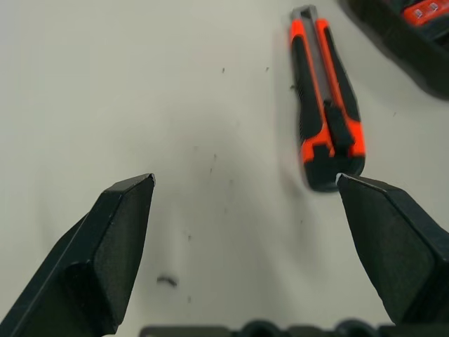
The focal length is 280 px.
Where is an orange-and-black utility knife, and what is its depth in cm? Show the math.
Pixel: (331, 133)
Opposite edges: (300, 99), (354, 95)
Span in pixels = √((354 − 300)² + (99 − 95)²) = 54 px
Physical span ≈ 3.4 cm
Depth = focal length × physical span / span in pixels = 280 × 3.4 / 54 = 17.6 cm
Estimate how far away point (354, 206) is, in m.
0.09
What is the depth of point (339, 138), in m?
0.16
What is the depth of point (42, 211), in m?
0.17
